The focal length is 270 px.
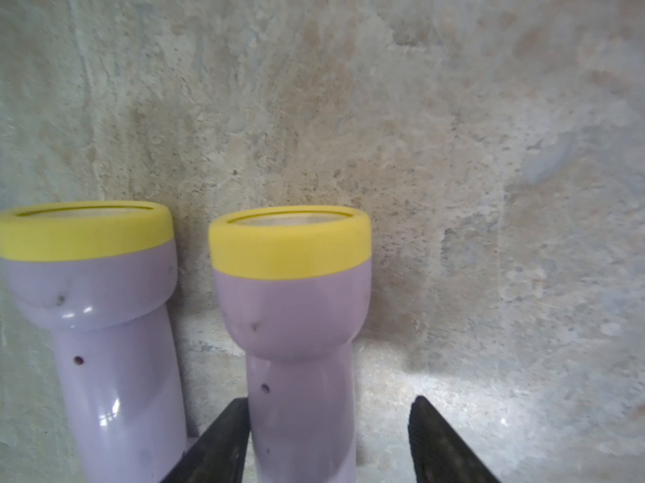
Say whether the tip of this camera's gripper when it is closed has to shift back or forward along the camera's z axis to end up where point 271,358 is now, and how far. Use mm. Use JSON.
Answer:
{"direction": "back", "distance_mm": 24}

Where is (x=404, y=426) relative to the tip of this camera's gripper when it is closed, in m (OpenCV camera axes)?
(0.030, 0.015, 0.013)

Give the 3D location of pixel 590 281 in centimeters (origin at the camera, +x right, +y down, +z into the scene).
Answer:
(8.6, 1.2, 8.4)

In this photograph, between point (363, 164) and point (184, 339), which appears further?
point (184, 339)

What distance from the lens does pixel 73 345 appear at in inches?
3.42

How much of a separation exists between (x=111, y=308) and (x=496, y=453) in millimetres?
145

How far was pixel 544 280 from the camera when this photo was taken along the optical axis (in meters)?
0.086

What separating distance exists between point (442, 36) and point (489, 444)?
13.4 cm

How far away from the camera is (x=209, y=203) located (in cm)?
10.8

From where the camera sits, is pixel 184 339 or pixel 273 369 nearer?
pixel 273 369

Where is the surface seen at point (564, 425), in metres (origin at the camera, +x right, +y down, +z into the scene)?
(0.088, 0.062, 0.092)

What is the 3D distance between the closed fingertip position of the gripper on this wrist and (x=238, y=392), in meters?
0.051

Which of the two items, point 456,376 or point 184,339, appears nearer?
point 456,376

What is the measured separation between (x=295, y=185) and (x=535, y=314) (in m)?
0.093

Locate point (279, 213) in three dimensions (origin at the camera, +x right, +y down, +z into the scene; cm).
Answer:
(-1.5, -0.9, 9.8)

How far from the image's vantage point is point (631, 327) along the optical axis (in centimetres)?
8.3

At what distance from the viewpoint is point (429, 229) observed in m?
0.091

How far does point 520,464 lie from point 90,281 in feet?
0.527

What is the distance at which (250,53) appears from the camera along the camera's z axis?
9.4 cm

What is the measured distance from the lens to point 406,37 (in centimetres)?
8.3

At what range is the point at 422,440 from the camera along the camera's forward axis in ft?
0.243

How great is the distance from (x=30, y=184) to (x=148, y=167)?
0.204ft

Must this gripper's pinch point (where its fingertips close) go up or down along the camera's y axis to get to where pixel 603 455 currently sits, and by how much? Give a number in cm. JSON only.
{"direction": "down", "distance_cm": 1.7}

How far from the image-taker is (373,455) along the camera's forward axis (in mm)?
111

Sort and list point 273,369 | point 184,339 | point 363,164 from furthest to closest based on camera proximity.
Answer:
point 184,339 → point 363,164 → point 273,369

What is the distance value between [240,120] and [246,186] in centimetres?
2.2

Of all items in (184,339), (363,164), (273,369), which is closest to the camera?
(273,369)
